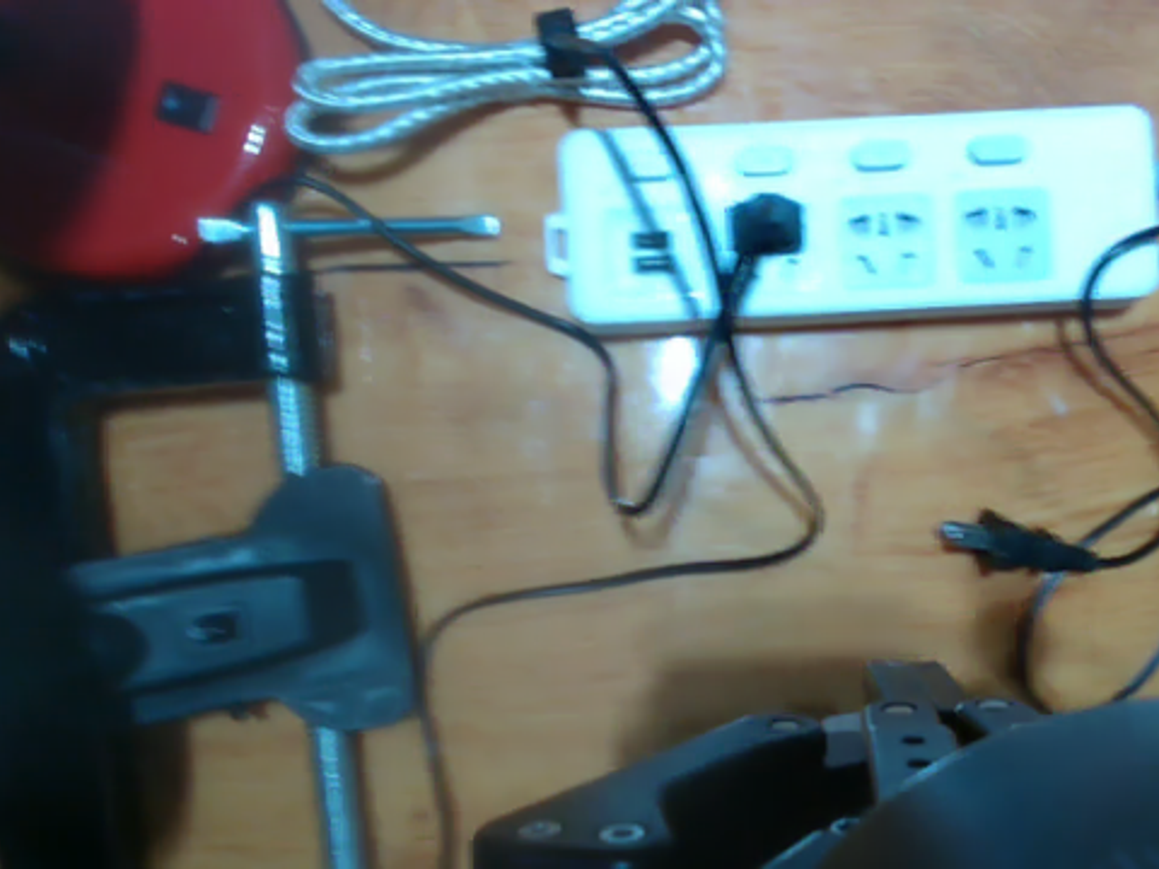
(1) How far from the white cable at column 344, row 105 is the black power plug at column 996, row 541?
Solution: 11.1 in.
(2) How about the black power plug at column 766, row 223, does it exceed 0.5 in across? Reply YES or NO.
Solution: YES.
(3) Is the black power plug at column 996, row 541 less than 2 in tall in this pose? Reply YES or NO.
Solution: YES.
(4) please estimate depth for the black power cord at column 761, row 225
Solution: 14.9 in.
